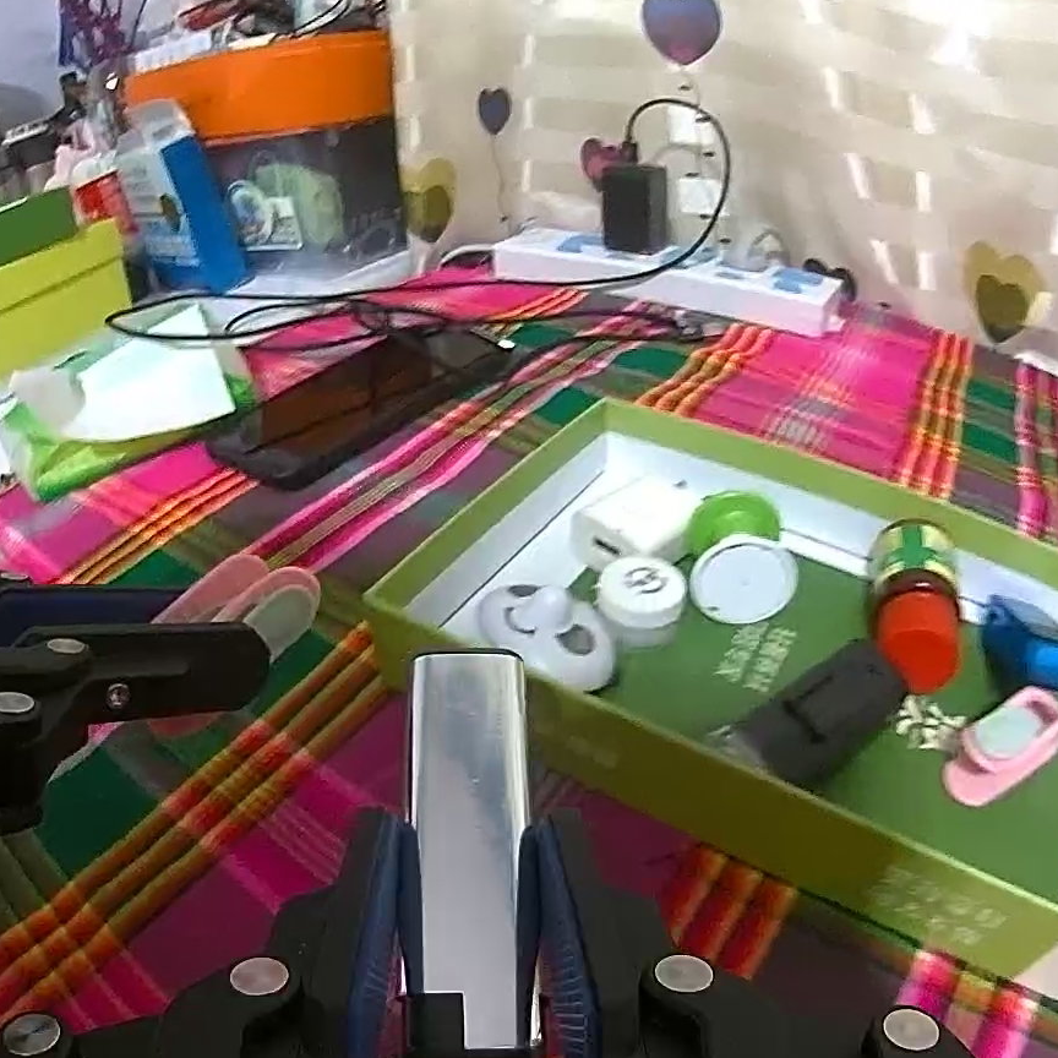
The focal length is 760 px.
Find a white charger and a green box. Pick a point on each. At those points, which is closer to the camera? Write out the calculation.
White charger: at (645, 519), depth ≈ 24.7 cm
Green box: at (713, 795), depth ≈ 16.6 cm
Comparison: 16.6 < 24.7
Answer: green box
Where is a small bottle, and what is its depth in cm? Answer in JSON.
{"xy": [910, 563], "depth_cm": 20.5}
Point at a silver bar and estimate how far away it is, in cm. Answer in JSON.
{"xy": [475, 1010], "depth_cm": 10.1}
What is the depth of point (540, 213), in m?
0.597
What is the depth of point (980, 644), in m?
0.216
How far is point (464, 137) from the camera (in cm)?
52.3
